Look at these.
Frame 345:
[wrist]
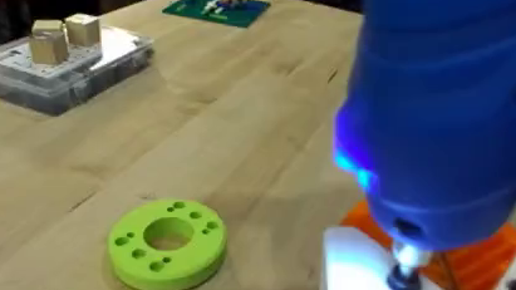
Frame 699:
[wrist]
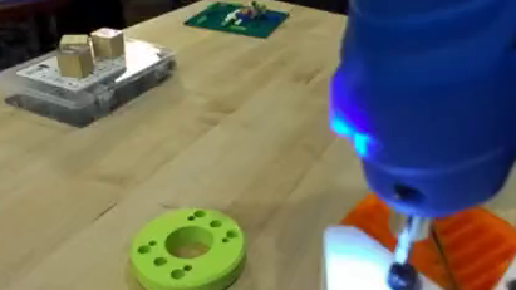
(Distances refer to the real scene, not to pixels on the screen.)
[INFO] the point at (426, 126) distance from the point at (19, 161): 48 cm.
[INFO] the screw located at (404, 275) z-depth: 9 cm.
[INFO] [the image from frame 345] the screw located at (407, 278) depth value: 9 cm.
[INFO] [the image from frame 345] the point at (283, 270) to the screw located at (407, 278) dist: 28 cm.
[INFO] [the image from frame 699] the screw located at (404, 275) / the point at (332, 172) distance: 40 cm.
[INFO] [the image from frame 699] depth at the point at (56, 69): 58 cm.
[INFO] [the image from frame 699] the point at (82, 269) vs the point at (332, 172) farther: The point at (332, 172).
